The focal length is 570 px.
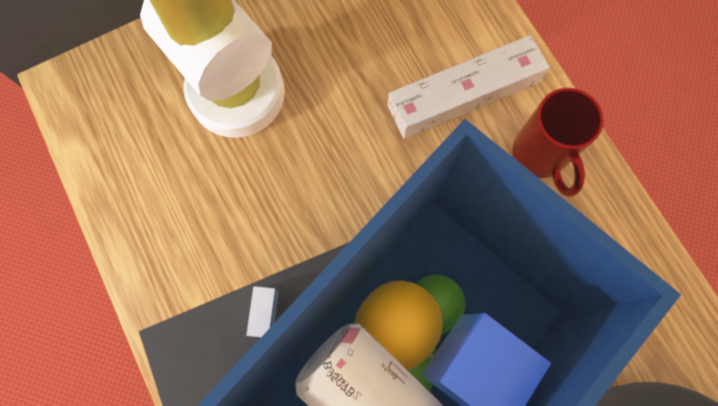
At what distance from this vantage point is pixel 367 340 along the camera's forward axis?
1.414 feet

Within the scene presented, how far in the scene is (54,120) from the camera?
68.0cm

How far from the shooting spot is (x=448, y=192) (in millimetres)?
578

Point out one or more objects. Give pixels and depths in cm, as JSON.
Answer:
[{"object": "mug", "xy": [565, 126], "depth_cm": 64.0}, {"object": "box", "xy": [467, 86], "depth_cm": 64.1}, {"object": "block", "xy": [485, 364], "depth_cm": 43.4}]

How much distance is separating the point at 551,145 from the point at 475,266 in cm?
15.6

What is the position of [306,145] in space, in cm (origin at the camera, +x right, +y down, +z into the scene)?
(-6.2, -6.8, 66.8)

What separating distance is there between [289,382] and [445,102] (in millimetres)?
350

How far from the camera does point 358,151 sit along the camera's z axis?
665 mm

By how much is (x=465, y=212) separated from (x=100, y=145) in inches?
16.97

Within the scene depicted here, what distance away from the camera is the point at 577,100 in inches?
22.99

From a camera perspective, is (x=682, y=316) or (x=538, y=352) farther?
(x=682, y=316)

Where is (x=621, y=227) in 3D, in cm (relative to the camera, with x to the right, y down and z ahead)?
(29.6, 2.8, 63.9)

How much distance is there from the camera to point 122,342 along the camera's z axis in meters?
1.51

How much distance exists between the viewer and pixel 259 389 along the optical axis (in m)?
0.56

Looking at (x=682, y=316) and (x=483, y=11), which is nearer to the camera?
(x=682, y=316)

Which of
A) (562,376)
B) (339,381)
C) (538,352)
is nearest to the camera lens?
(339,381)

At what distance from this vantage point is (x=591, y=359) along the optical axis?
429 millimetres

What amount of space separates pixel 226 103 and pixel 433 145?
9.47 inches
